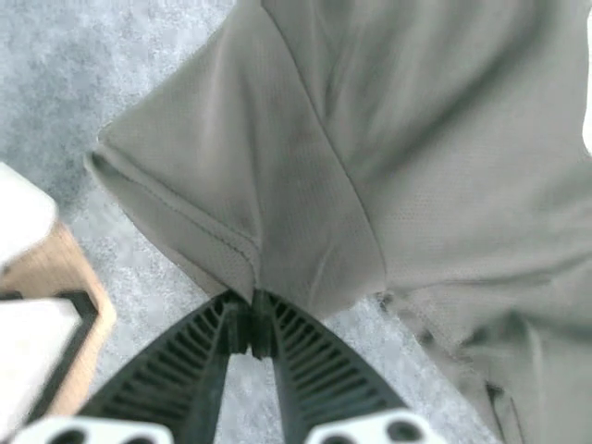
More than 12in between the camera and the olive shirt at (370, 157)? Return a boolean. False
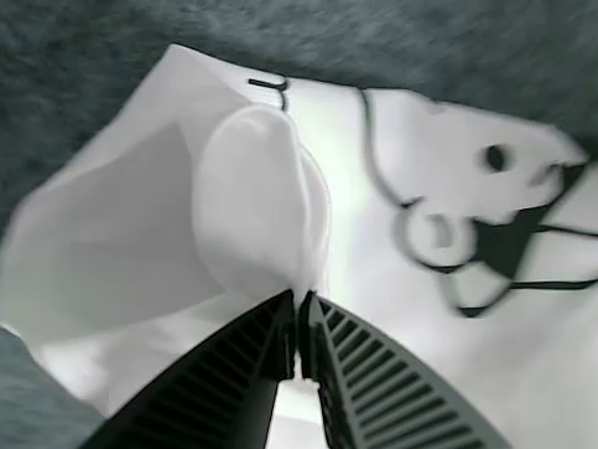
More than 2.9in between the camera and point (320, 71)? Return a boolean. True
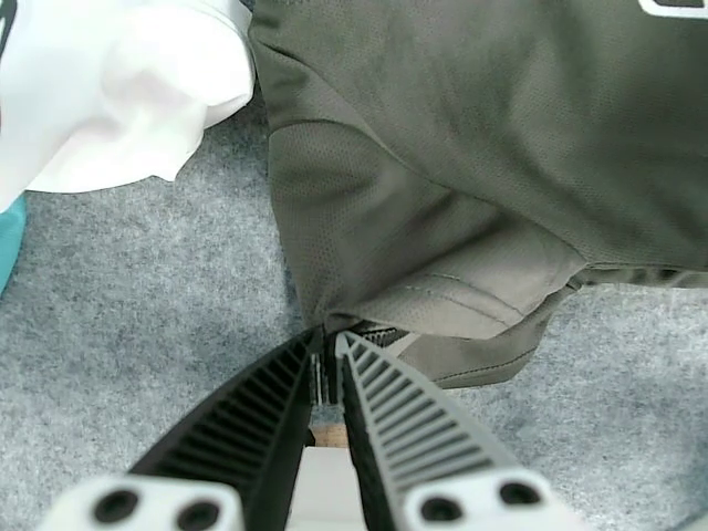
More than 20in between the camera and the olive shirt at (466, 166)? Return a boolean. False
